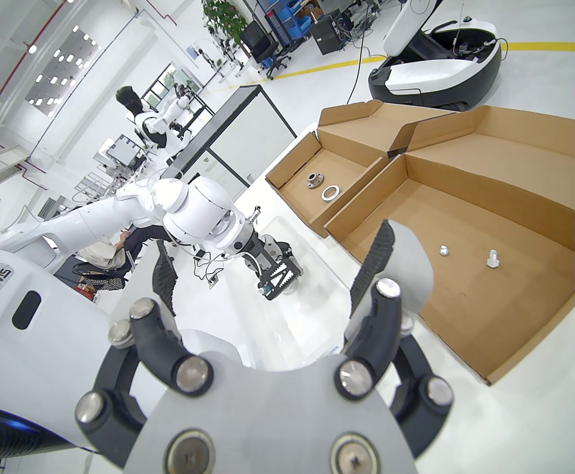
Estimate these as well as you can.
Q1. Can you estimate how far the bolt at pixel (493, 259) is from the nut at pixel (442, 250), in cm?
A1. Approximately 6.6 cm.

Q2. From where the camera stands, is the bolt at pixel (493, 259) or the flange at pixel (315, 180) closer?
A2. The bolt.

Q3. Is the nut at pixel (442, 250) more remote from the camera than the point at (468, 398)? Write 1 for yes and 0 for no.
A3. 1

Q4. Camera-to-point at (287, 66) range, in cm?
A4. Approximately 409.6 cm.

Q5. How much depth separates the point at (68, 396) from the point at (410, 117), in cm?
A5. Approximately 30.1 cm.

